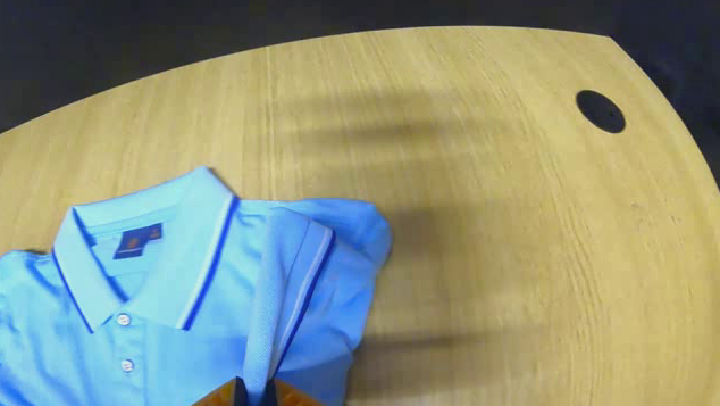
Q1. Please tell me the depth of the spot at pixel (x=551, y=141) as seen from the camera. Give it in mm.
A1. I'd estimate 260 millimetres.

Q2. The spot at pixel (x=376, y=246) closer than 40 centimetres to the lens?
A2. yes

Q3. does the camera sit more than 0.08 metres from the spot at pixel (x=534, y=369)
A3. yes

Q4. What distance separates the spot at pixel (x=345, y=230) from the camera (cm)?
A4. Somewhere near 23 centimetres.

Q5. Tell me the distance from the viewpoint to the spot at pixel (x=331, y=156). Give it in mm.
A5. 260 millimetres from the camera.

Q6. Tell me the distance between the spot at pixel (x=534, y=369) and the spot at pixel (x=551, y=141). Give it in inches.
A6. I'd say 7 inches.

